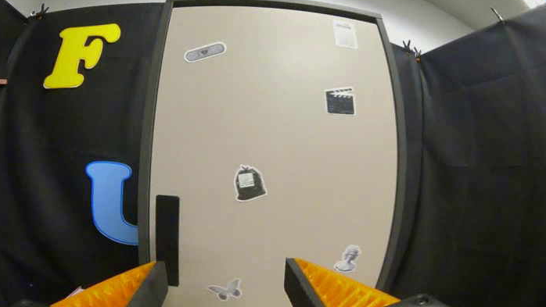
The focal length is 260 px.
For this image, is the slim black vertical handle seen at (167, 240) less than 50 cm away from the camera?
Yes.

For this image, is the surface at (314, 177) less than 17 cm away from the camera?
No.

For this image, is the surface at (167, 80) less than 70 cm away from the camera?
Yes.

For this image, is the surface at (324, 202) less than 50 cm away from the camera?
Yes.

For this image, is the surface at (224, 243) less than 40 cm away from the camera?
Yes.

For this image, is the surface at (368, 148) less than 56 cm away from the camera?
Yes.

